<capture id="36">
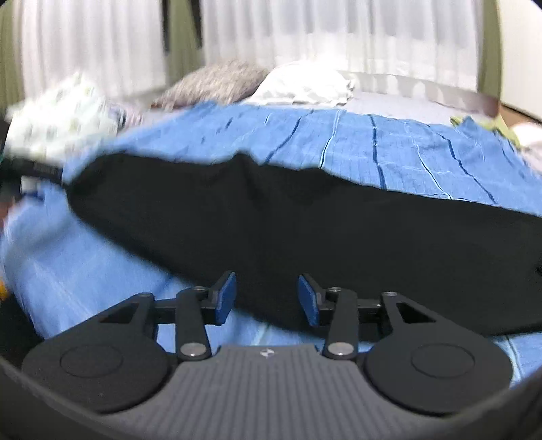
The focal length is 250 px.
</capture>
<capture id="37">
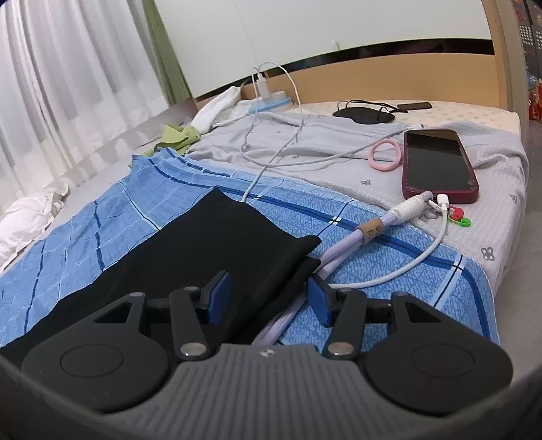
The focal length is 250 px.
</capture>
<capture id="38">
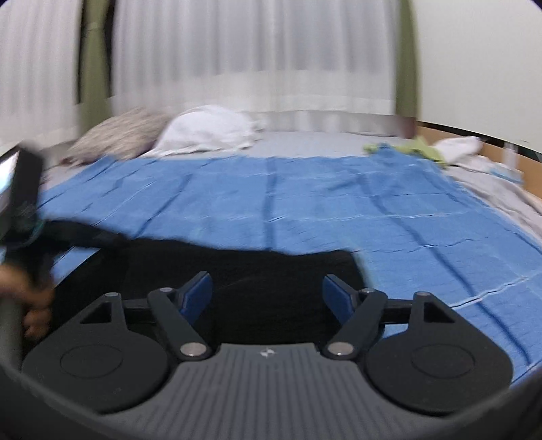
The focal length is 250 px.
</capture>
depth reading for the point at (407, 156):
0.604 m
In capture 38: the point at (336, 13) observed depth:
1.189 m
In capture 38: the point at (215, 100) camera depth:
1.516 m
